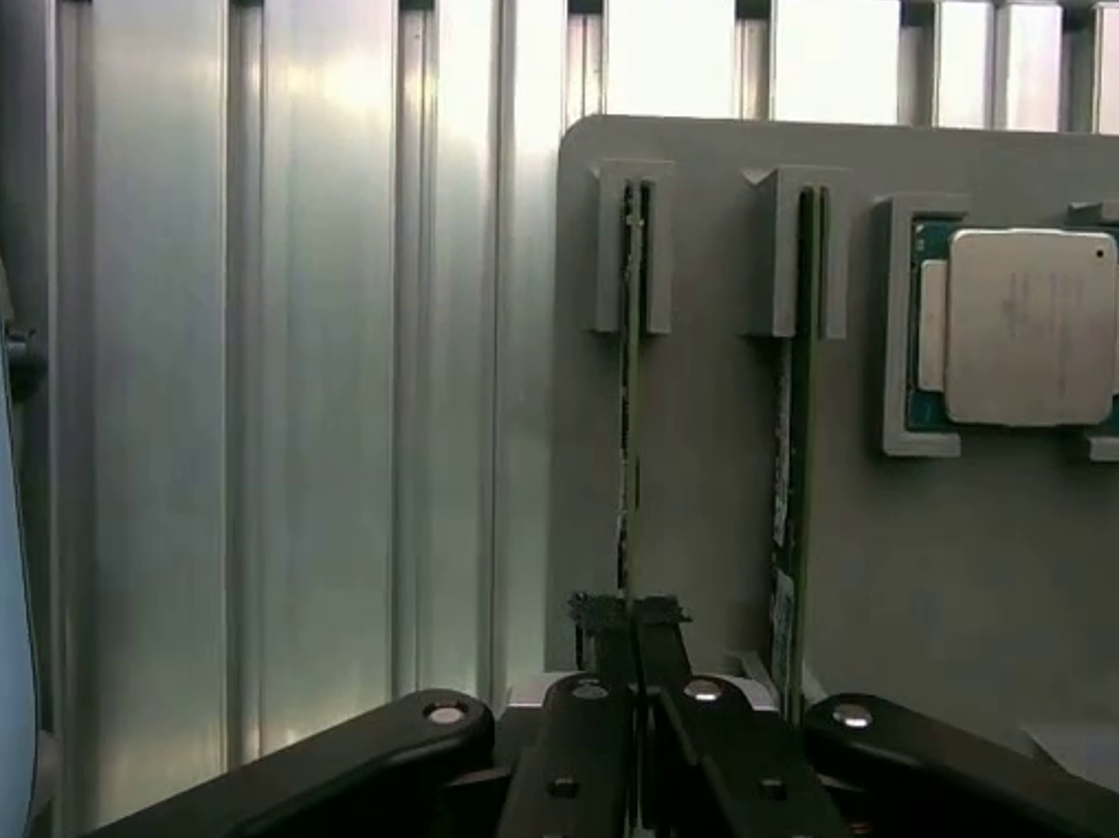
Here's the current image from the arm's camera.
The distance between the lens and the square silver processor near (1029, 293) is 7.4 inches.
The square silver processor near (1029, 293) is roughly 1.5 inches across.
